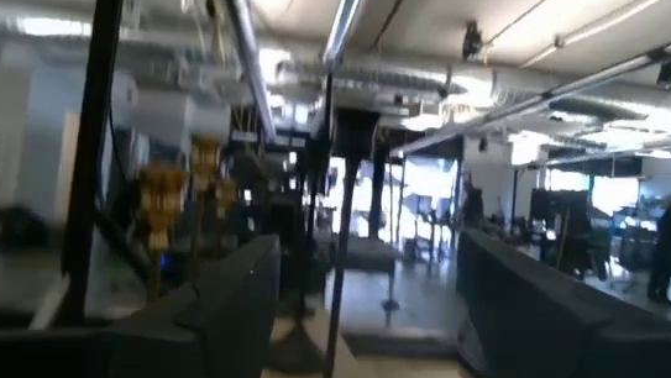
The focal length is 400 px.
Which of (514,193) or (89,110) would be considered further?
(514,193)

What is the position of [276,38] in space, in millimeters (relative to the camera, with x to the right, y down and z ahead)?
(-649, -1646, 4347)

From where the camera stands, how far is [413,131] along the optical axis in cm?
544.8

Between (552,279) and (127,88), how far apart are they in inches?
228.57

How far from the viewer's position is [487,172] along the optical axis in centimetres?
528.3

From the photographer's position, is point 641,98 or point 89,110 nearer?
point 89,110

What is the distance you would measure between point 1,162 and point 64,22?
2.016 metres

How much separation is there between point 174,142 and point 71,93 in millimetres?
1487

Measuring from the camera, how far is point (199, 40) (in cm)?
425.5

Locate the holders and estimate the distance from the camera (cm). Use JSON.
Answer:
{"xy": [166, 201], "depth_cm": 22.2}

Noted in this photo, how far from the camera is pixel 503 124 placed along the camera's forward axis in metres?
5.257

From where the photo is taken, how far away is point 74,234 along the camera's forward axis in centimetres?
70.4

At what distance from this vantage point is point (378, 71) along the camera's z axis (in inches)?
180.87

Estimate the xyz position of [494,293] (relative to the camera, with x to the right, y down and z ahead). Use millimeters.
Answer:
(35, 23, 88)

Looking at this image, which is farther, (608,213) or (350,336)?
(608,213)

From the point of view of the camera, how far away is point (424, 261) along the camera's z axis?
17.728 feet

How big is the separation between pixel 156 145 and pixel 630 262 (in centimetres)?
606.6

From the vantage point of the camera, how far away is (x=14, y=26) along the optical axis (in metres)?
4.128
